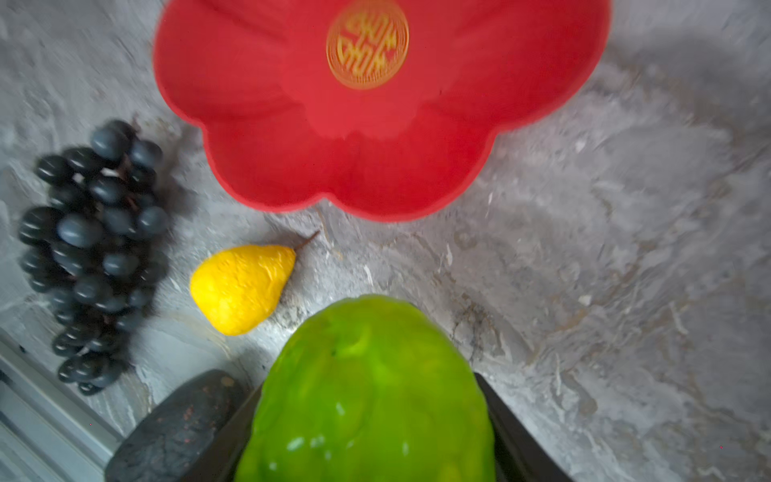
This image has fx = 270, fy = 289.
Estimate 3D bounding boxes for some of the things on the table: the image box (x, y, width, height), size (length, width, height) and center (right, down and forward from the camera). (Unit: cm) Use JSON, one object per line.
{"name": "yellow pear", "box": [190, 245, 106, 91], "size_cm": [4.9, 4.4, 5.2], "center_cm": [-7.9, 2.4, 16.9]}

